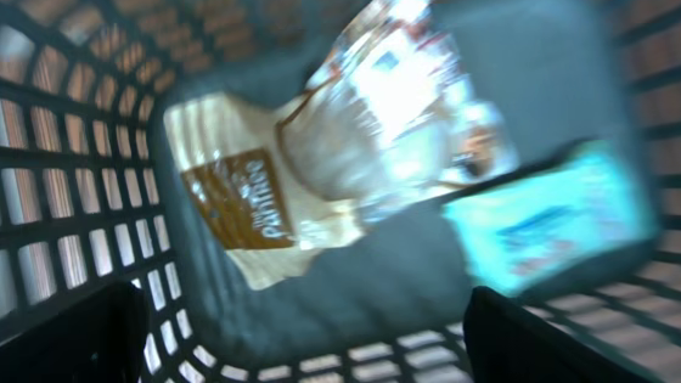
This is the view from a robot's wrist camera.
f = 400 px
Input: Where should a highlight box go to cover the basket at pixel <23, 190>, right or left?
Output: left
Input: If someone pokes the left side of the brown-and-white packet at pixel <242, 206> from the camera's perspective, does it slide farther or closer with respect to the cyan packet at pixel <551, 219>?
Output: closer
Input: Suppose the brown-and-white packet at pixel <242, 206> gets packed so it sits right over the cyan packet at pixel <551, 219>. In the photo, does the brown-and-white packet at pixel <242, 206> move left or right?
Output: right
